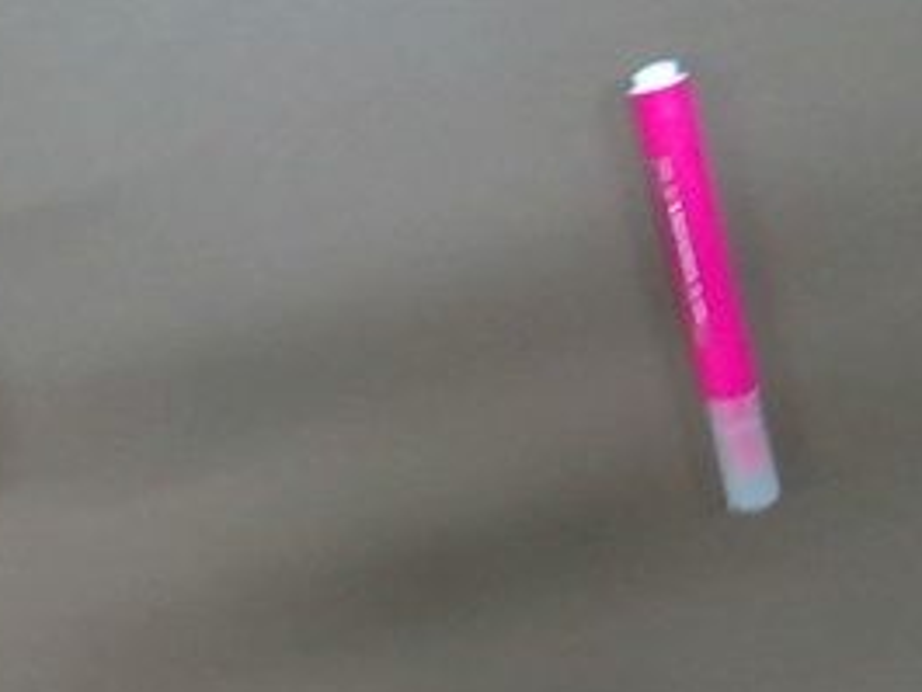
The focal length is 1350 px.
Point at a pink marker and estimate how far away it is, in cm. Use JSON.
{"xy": [673, 151], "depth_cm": 37.2}
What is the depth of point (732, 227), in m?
0.384
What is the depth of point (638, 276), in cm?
39.0
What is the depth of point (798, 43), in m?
0.367
